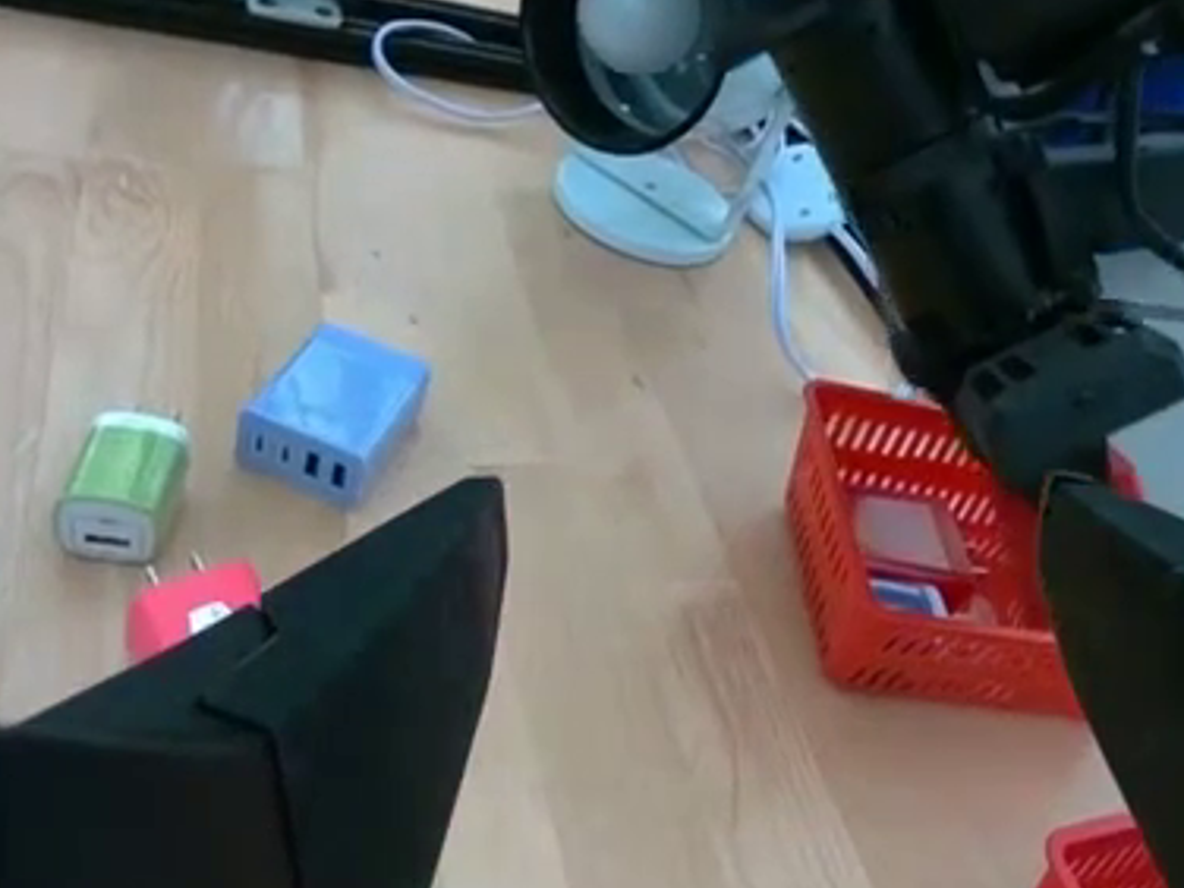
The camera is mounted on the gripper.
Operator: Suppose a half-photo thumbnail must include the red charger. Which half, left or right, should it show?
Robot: left
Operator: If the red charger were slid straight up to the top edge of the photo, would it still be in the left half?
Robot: yes
